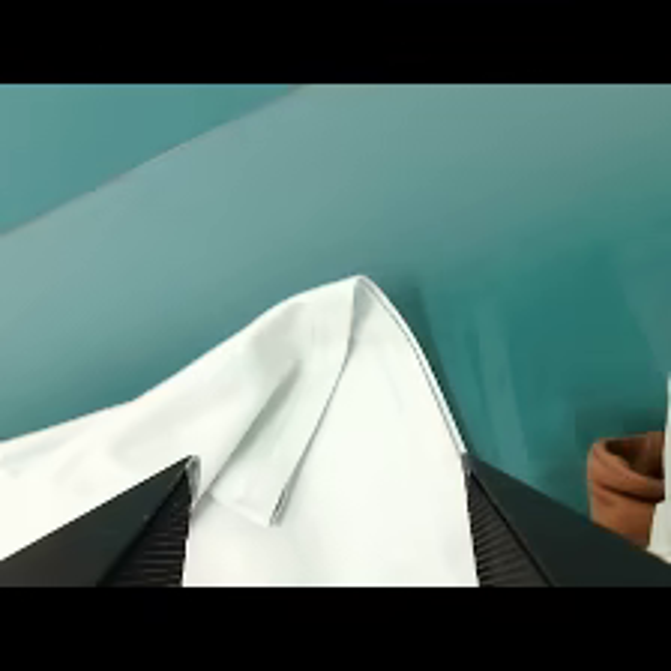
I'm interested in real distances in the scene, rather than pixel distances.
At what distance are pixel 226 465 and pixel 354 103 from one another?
243mm

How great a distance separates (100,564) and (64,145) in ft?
1.522

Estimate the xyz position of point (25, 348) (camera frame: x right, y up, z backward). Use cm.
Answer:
(-19.9, 1.8, -51.4)

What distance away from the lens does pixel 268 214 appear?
451 millimetres

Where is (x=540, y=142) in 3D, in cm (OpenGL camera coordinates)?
(13.9, 12.9, -38.4)

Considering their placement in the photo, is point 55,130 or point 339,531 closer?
point 339,531

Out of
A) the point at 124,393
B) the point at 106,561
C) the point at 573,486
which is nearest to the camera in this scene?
the point at 106,561

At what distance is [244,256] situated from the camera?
17.76 inches

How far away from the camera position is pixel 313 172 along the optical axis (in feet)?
1.448

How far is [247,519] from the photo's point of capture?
393 mm

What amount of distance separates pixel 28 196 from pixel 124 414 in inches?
8.84

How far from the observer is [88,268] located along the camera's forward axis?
0.507m

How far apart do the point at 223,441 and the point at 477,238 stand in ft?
0.600

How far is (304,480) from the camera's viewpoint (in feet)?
1.263

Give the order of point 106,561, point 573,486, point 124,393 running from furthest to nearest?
point 124,393
point 573,486
point 106,561

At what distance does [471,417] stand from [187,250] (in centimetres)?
22.8

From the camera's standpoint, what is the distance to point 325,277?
16.56 inches

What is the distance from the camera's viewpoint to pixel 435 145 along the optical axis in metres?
0.410

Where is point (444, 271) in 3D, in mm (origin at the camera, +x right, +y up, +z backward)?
(87, 57, -387)

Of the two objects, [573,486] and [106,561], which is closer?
[106,561]

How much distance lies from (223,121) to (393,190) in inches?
5.55

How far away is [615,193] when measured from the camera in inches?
14.14

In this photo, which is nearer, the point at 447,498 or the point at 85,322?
the point at 447,498
